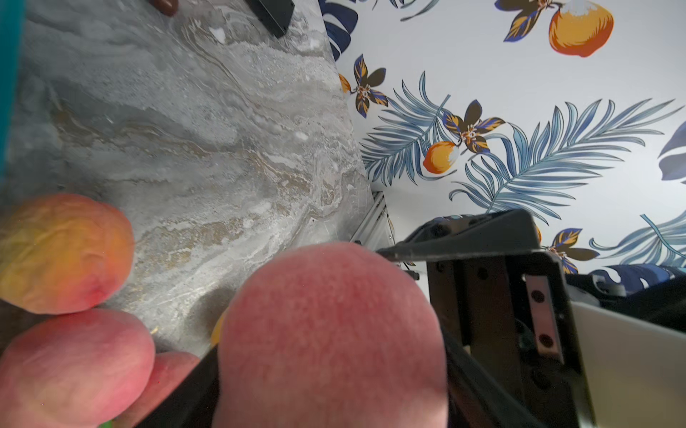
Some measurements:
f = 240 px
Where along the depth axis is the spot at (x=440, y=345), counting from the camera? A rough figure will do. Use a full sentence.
From where the picture was taken, the spot at (x=440, y=345) is about 75 mm away.

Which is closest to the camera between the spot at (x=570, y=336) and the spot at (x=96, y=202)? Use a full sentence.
In the depth comparison of the spot at (x=570, y=336) and the spot at (x=96, y=202), the closer one is the spot at (x=570, y=336).

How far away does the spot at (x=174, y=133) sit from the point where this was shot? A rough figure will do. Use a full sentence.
The distance between the lens and the spot at (x=174, y=133) is 254 mm.

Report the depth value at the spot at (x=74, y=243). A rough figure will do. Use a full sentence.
The depth at the spot at (x=74, y=243) is 144 mm.

